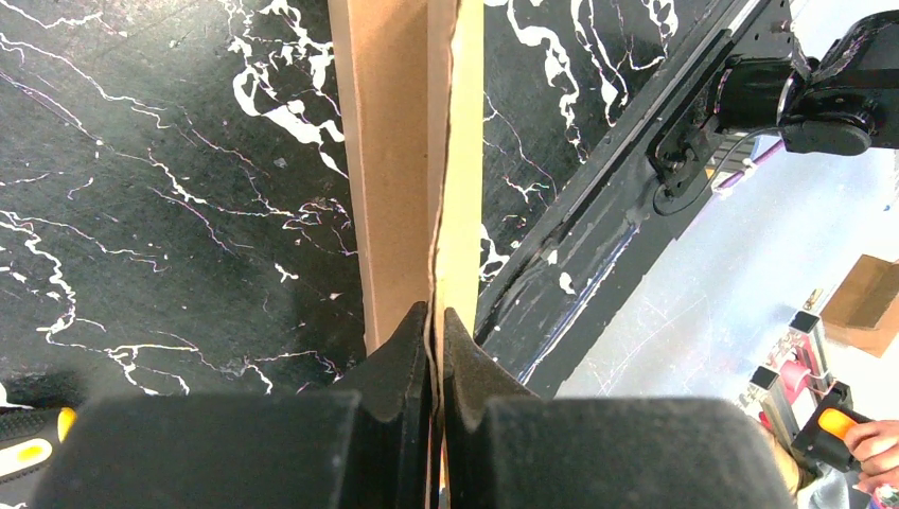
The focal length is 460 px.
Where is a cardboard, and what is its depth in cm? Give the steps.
Position in the image: (860, 315)
Opposite edges: (851, 345), (884, 261)
Size in the image = sqrt((884 - 851)^2 + (345 - 261)^2) = 90 px
Physical size ≈ 35.3 cm
Depth = focal length * physical size / size in the image = 460 * 35.3 / 90 = 180.4 cm
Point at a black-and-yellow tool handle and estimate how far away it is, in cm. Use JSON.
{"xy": [32, 428], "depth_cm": 20.2}
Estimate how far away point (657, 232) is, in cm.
43.8
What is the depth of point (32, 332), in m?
0.211
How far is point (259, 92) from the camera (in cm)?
22.7
